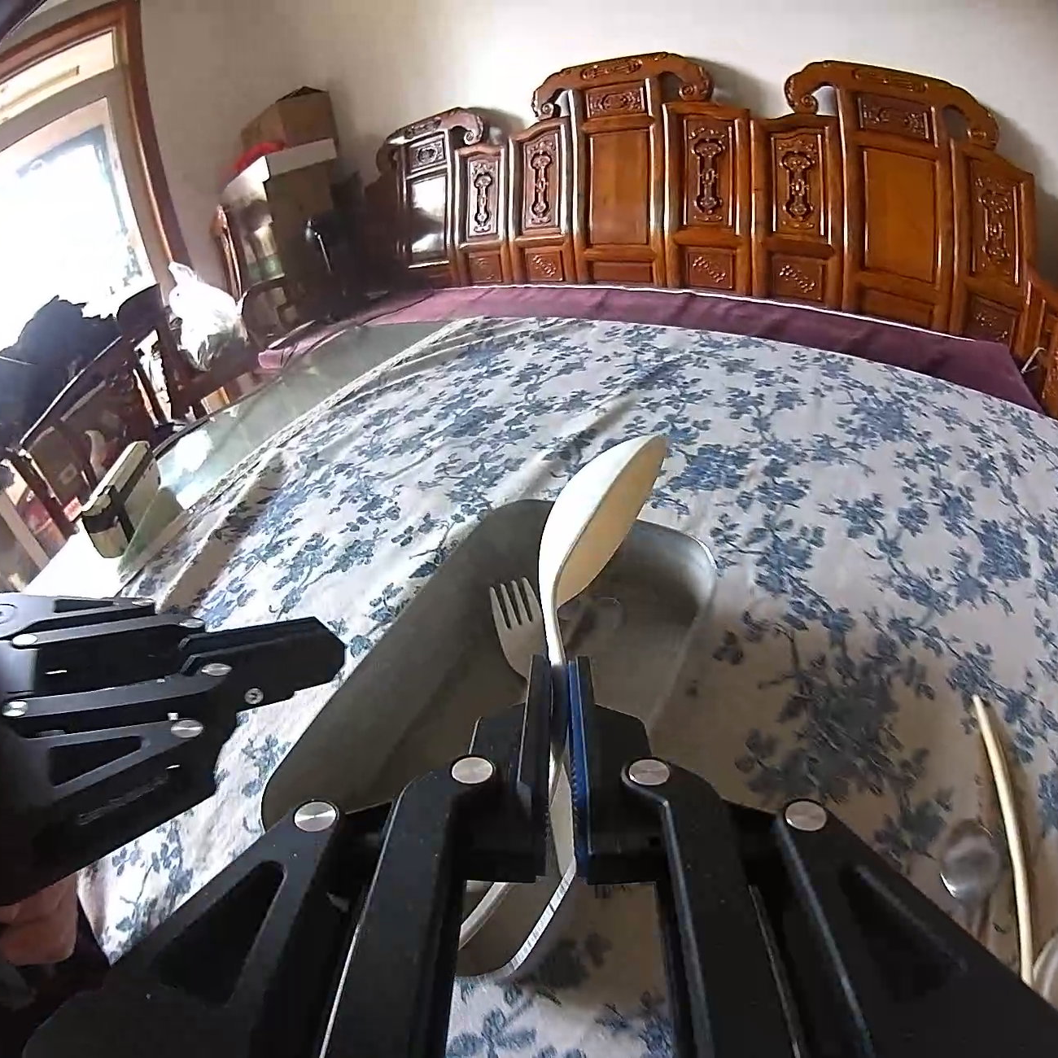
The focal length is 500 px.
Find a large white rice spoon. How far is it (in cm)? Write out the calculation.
Pixel: (599, 521)
Edges: (547, 518), (614, 553)
Span in the image = √((614 - 547)² + (553 - 518)²) = 76 px
Physical span ≈ 2.2 cm
Depth = focal length · physical span / span in the image = 500 · 2.2 / 76 = 14.5 cm
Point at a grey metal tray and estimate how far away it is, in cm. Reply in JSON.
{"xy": [367, 699], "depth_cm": 20.6}
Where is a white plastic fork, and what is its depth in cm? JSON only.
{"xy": [513, 627], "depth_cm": 24.5}
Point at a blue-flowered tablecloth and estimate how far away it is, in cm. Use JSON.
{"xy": [887, 505], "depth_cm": 29.7}
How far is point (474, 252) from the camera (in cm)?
137.7
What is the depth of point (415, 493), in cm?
38.1
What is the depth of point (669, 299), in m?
1.00
